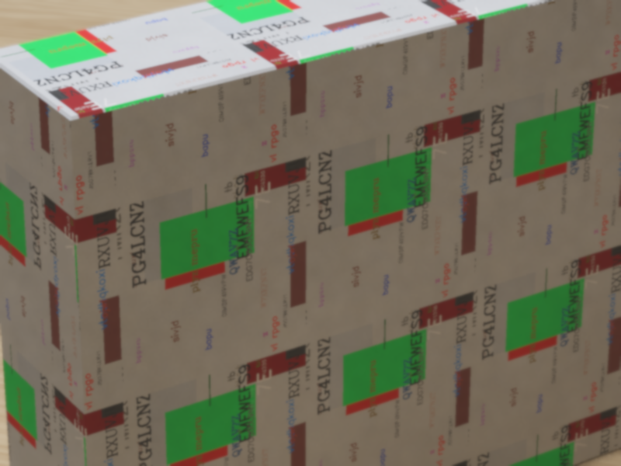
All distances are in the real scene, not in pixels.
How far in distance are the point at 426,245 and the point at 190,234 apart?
3.48 inches

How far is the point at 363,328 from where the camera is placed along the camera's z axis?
2.440 feet

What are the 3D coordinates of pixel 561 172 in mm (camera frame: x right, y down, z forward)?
(80, -19, 764)

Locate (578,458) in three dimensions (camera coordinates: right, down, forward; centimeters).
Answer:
(9.2, 7.8, 82.3)

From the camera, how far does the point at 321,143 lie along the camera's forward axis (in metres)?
0.705

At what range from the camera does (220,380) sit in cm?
72.0

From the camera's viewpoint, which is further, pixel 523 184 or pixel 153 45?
pixel 523 184

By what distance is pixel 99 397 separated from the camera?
2.287ft

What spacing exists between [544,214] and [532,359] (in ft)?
0.174

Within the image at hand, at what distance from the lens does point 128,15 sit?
46.80 inches

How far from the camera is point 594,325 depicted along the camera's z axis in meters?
0.801

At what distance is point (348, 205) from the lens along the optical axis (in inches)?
28.36

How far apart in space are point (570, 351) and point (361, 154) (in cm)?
12.8

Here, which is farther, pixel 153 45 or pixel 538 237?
pixel 538 237

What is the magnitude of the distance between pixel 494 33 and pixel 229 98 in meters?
0.094

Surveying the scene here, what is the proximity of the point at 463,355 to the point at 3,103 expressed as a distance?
178 millimetres

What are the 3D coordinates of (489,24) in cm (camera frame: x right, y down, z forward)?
(5.4, -6.3, 72.3)

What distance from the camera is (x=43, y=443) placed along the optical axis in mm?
729

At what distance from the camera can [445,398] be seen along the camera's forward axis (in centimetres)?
77.5

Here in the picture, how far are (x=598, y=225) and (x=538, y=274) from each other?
0.087ft
